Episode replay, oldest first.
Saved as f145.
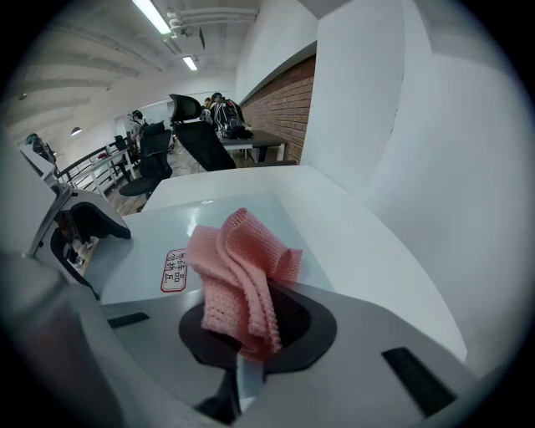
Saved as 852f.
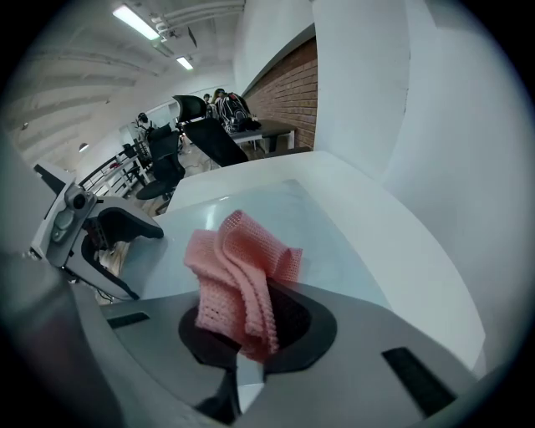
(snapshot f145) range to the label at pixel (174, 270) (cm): 11.0
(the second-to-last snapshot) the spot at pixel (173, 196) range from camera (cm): 30.7
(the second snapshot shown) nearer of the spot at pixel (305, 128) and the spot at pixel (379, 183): spot at pixel (379, 183)
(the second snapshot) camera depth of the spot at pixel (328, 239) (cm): 13.7
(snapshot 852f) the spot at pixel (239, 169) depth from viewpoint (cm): 42.2
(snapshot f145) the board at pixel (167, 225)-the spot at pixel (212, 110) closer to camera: board at pixel (167, 225)
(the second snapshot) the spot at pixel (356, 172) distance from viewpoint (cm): 35.2
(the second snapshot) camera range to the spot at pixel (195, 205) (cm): 20.8
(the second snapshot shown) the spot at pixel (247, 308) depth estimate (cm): 7.7
